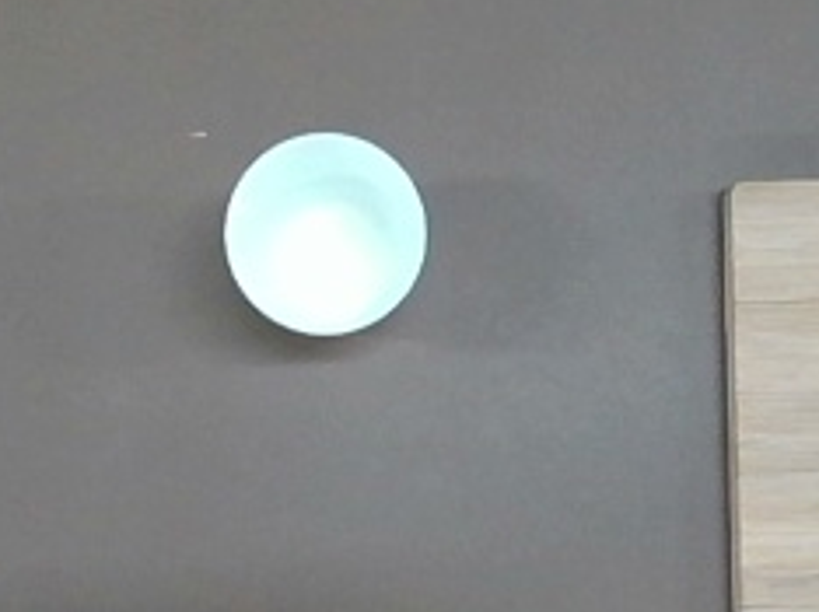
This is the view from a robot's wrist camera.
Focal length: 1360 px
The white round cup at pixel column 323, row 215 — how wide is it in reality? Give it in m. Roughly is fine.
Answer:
It's about 0.08 m across.
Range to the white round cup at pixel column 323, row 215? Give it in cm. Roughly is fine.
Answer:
I'd say 54 cm.
